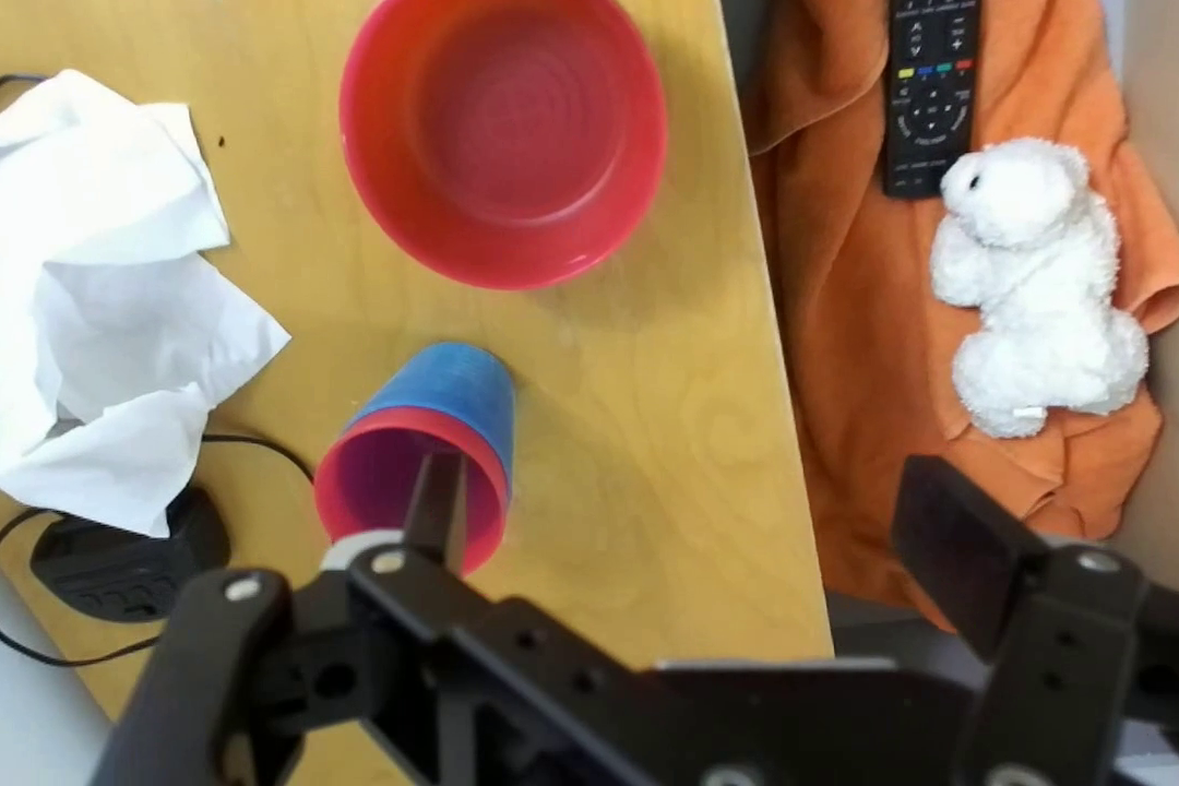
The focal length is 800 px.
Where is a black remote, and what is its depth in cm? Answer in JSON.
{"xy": [915, 138], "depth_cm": 48.9}
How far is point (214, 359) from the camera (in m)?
0.392
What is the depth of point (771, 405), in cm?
38.2
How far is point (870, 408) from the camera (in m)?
0.586
